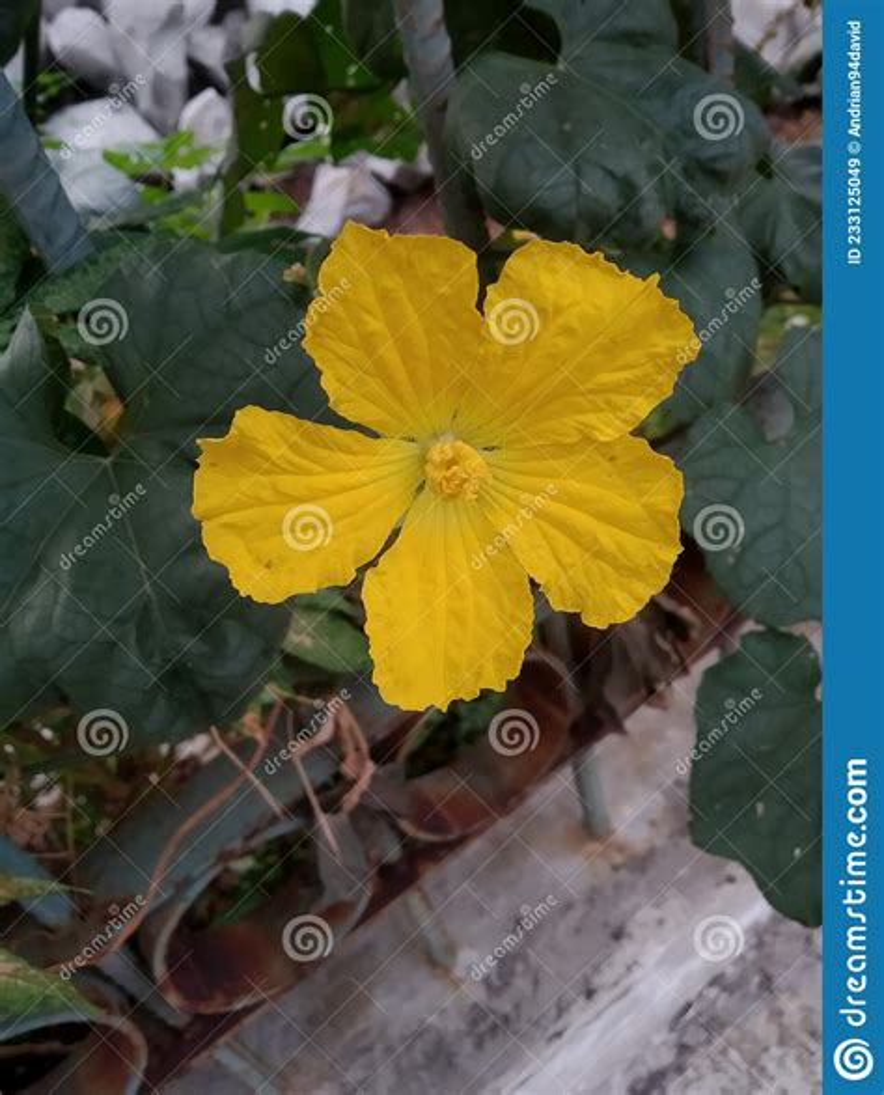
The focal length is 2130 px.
Which of the flower petal @ <573, 349> or the white rock @ <99, 125> is the shorter distance from the camera? Reply in plain English.
Answer: Going with the flower petal.
Tell me the distance from the camera to the yellow flower. In cm, please. Reply in plain English.
Answer: Close to 34.7 cm.
What distance is the green leaf @ <763, 491> from the camera at (cm)? Reply in plain English.
Answer: About 38.7 cm.
Are the camera and point <584, 178> more than 20 cm apart?
Answer: yes
Point <159, 314> further away than point <202, 8>?
Answer: no
The yellow flower @ <459, 456> is how far from point <584, 178> (cm)? Reply in plain English.
Answer: I'd say 5.0 cm.
Measure the straight-line distance from the flower petal @ <573, 349> to the green leaf @ <763, 491>. In cm, please. Reply in plain English.
Answer: Roughly 6.6 cm in a straight line.
What's the z-distance of point <329, 27> from the camera (cm)? Reply in plain English.
Answer: It's roughly 41.7 cm from the lens.
